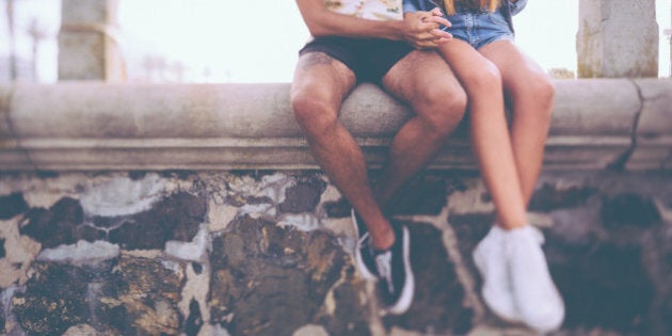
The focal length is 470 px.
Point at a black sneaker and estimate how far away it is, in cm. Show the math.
Pixel: (396, 273)
Edges: (395, 314), (397, 227)
Apparent size = √((397 − 395)² + (314 − 227)²) = 87 px
Physical size ≈ 23.5 cm
Depth = focal length × physical size / apparent size = 470 × 23.5 / 87 = 127.0 cm
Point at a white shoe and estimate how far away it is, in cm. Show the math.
Pixel: (496, 275)
Edges: (488, 233), (507, 321)
Apparent size = √((507 − 488)² + (321 − 233)²) = 90 px
Physical size ≈ 21.8 cm
Depth = focal length × physical size / apparent size = 470 × 21.8 / 90 = 113.8 cm
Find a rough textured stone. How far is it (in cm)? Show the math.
Pixel: (160, 223)
Edges: (109, 238), (206, 209)
Apparent size = √((206 − 109)² + (238 − 209)²) = 101 px
Physical size ≈ 31.2 cm
Depth = focal length × physical size / apparent size = 470 × 31.2 / 101 = 145.2 cm
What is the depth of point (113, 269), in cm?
143.8
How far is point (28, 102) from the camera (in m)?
1.343
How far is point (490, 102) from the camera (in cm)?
116.0
